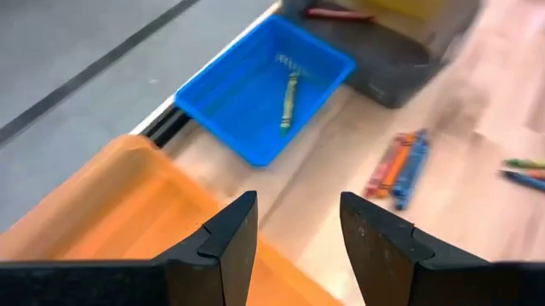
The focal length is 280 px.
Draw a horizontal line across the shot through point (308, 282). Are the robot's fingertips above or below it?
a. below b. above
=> b. above
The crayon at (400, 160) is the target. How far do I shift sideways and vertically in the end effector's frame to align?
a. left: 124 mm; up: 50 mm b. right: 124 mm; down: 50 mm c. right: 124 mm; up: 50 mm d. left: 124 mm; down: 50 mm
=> b. right: 124 mm; down: 50 mm
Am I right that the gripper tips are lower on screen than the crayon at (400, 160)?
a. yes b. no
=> a. yes
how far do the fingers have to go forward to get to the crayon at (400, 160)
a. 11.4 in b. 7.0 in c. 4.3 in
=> b. 7.0 in
